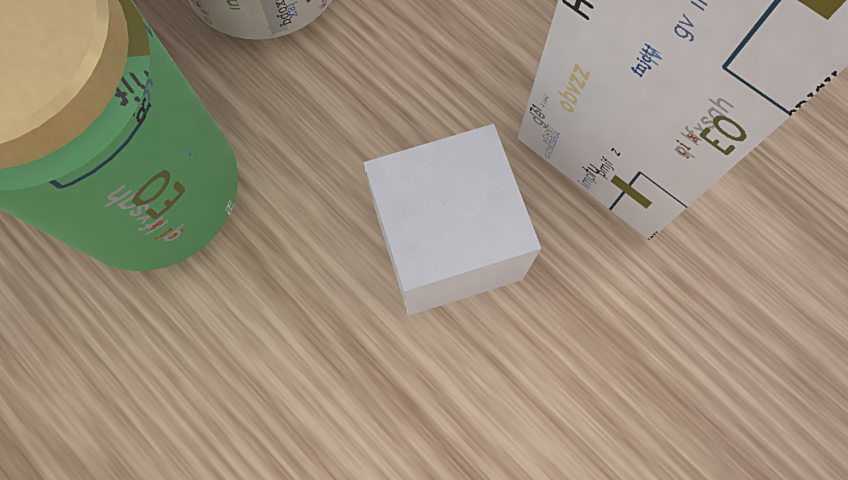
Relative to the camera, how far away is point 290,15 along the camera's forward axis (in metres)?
0.271

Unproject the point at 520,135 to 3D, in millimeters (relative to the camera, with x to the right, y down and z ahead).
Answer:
(38, -41, 269)

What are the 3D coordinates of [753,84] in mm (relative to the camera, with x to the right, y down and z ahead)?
(77, -36, 160)

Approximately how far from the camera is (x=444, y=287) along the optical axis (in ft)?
0.738

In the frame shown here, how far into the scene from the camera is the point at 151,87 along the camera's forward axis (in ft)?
0.596

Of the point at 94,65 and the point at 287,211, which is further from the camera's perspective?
the point at 287,211

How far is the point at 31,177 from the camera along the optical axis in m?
0.170

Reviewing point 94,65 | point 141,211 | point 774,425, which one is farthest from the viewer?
point 774,425

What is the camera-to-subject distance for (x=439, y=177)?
0.726ft

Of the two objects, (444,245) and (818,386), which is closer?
(444,245)

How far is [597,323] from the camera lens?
0.831 feet

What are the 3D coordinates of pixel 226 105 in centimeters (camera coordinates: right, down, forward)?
(-8.1, -5.5, 27.9)

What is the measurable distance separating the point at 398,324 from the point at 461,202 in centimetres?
6.0

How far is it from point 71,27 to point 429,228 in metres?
0.112

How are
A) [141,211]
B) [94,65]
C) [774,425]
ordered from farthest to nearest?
[774,425]
[141,211]
[94,65]

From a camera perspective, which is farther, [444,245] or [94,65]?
[444,245]

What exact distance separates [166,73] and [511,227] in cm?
11.2

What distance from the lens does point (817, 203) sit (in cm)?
26.5

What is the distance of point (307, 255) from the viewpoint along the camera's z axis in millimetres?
261

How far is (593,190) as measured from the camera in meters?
0.261

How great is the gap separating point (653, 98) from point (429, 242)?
0.078m

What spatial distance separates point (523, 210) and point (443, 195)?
0.026 m

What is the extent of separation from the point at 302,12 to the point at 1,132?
145 millimetres
